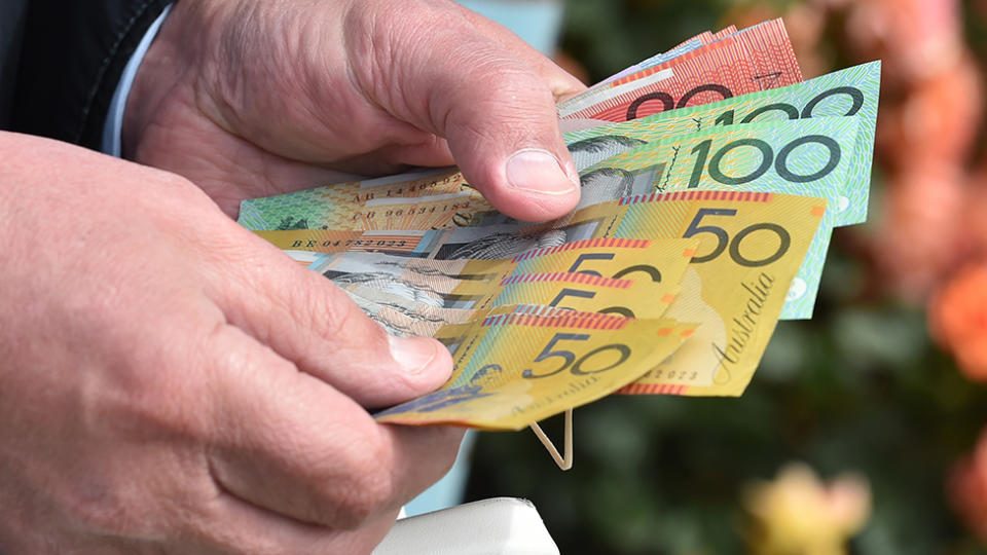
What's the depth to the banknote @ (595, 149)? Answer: 0.368 meters.
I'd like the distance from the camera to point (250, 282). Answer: 0.294 meters.
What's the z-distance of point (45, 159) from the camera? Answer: 0.294 meters.
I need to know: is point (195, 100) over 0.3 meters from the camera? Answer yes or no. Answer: Yes.
